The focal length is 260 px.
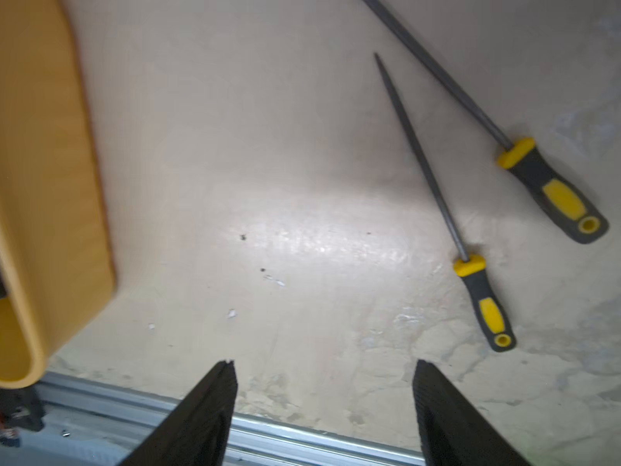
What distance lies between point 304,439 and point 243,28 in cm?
30.3

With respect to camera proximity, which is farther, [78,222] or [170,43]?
[78,222]

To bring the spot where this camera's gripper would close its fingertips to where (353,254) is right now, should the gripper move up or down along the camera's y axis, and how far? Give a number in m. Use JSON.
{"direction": "up", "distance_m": 0.037}

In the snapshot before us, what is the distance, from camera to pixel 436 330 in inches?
6.95

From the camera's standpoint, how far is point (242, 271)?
0.633 ft

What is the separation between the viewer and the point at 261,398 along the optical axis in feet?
0.79

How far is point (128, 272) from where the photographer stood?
0.709 feet

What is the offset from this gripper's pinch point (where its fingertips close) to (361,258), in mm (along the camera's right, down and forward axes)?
(28, -35, 74)

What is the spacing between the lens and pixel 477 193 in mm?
140

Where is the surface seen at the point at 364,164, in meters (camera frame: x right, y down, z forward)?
(0.031, -0.036, 0.148)

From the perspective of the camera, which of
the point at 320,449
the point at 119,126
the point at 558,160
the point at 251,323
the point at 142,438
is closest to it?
the point at 558,160

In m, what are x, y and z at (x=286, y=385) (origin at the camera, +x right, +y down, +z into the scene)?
(-0.020, 0.121, 0.226)

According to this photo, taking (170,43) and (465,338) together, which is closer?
(170,43)

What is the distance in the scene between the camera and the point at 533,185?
125mm

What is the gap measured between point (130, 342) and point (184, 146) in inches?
7.31

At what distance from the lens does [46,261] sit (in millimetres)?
158

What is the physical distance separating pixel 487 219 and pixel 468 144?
1.64 inches

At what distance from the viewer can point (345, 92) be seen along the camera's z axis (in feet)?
0.45

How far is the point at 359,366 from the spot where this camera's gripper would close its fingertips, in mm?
121

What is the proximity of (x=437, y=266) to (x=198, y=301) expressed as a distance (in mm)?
179

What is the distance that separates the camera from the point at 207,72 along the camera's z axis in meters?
0.15

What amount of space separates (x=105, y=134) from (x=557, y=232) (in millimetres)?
279

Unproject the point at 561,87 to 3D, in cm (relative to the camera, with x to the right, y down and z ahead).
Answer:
(11.9, -6.4, 11.7)

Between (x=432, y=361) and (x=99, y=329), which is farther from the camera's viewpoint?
(x=99, y=329)

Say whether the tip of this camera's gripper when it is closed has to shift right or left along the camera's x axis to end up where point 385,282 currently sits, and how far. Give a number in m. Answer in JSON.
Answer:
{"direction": "right", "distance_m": 0.045}

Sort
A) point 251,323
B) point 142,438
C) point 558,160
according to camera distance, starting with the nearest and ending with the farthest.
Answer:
point 558,160, point 251,323, point 142,438

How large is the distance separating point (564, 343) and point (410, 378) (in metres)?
0.10
